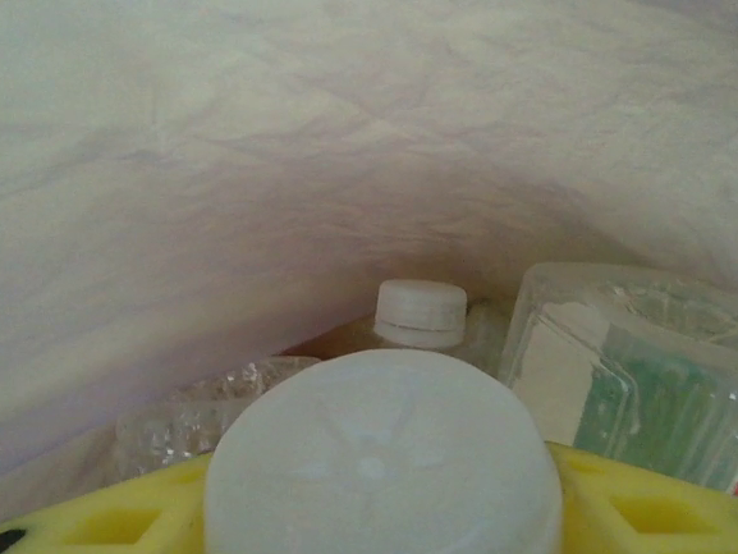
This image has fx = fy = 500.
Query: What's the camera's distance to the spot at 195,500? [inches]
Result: about 2.8 inches
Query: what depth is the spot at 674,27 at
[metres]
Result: about 0.063 metres
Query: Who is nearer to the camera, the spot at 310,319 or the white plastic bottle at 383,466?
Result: the white plastic bottle at 383,466
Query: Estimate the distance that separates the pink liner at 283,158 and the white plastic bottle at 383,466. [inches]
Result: about 2.1 inches
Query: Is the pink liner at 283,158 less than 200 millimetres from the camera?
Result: yep
